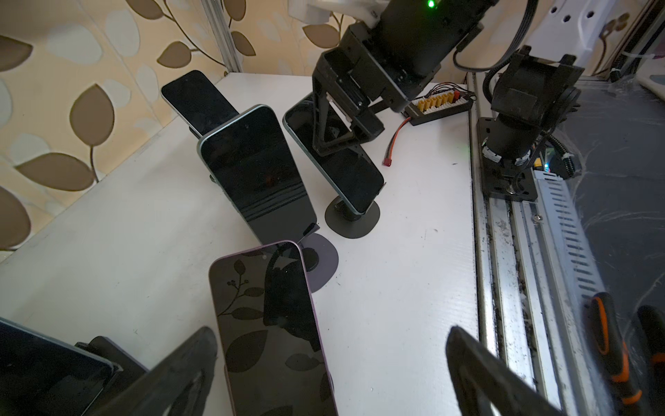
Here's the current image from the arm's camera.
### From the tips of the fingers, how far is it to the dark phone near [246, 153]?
15.8 centimetres

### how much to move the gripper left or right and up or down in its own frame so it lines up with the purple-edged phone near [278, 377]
Left 3.8 centimetres; down 8.6 centimetres

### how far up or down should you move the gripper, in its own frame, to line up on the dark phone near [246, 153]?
Up 3.6 centimetres

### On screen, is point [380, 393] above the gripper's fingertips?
No

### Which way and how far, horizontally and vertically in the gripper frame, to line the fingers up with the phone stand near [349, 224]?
Right 2.7 centimetres; down 9.2 centimetres

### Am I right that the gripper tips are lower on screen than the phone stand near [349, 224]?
Yes

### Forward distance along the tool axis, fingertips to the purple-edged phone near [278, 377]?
3.2 centimetres

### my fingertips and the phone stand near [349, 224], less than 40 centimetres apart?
Yes

